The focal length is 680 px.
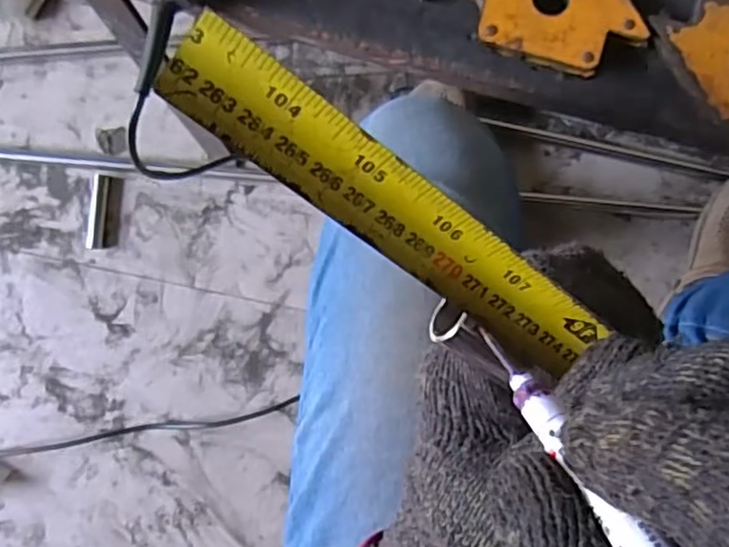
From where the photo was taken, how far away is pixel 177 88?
0.159m

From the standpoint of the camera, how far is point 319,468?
376 millimetres

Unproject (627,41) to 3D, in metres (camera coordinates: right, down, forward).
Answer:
(0.196, -0.171, 0.482)

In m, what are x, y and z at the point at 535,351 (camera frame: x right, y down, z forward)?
(0.050, 0.023, 0.192)

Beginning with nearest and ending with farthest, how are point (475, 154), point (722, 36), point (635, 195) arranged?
point (475, 154)
point (722, 36)
point (635, 195)

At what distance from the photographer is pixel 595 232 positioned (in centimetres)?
87.4

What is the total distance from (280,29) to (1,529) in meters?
0.762

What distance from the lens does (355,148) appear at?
167mm

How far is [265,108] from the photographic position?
16.4 cm

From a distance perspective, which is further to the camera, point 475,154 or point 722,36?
point 722,36

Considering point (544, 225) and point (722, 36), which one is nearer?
point (722, 36)

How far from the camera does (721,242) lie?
78.4 centimetres

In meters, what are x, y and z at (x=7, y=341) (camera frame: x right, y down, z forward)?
(-0.455, 0.090, 0.944)

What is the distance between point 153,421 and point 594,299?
2.673ft

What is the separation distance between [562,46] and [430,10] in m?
0.104

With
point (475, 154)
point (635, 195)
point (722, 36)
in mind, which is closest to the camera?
point (475, 154)

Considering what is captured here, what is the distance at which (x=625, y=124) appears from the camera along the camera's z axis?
0.501m

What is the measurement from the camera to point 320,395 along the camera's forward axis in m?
0.385

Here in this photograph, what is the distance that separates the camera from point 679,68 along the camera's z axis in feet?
1.560

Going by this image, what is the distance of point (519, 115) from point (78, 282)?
62.0 centimetres

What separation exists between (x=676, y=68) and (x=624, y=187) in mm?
413

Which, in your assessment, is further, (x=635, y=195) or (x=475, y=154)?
(x=635, y=195)

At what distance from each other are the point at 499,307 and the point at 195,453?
799 mm
